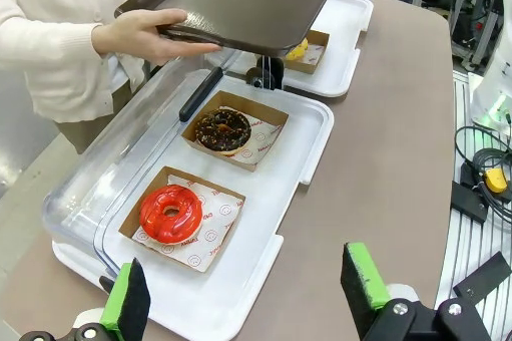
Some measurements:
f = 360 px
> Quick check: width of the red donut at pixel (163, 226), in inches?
3.4 inches
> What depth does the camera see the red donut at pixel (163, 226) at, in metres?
0.483 metres
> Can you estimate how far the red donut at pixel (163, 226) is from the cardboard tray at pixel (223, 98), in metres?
0.276 metres
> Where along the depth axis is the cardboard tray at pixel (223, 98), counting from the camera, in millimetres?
654 millimetres
